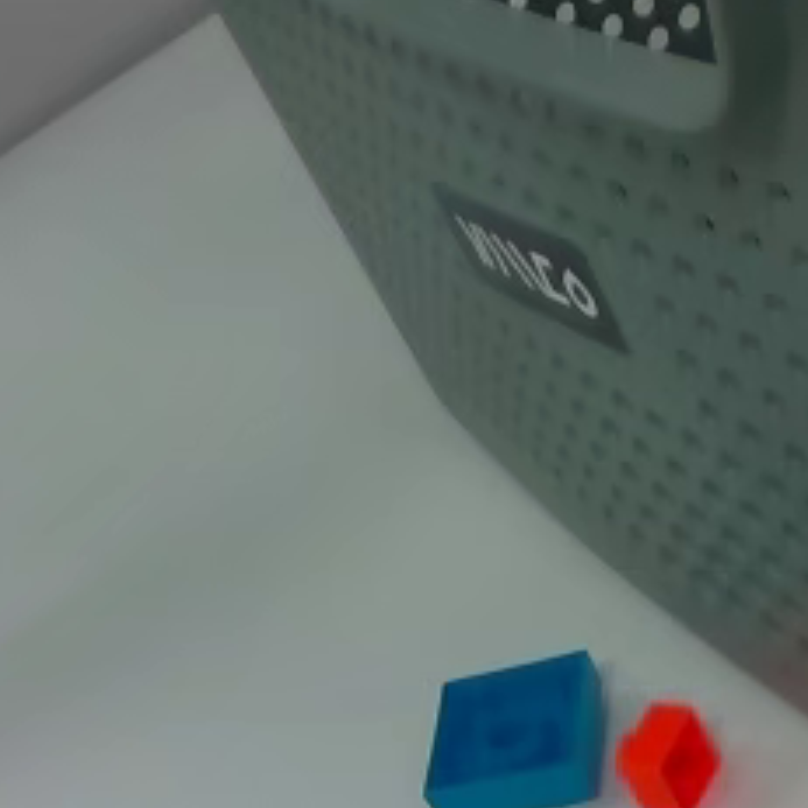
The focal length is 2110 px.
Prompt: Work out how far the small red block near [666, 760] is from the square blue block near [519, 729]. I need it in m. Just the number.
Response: 0.039

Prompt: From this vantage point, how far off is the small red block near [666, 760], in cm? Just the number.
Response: 38.1

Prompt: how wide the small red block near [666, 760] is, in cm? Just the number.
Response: 1.7

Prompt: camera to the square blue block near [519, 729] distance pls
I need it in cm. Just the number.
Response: 41.0

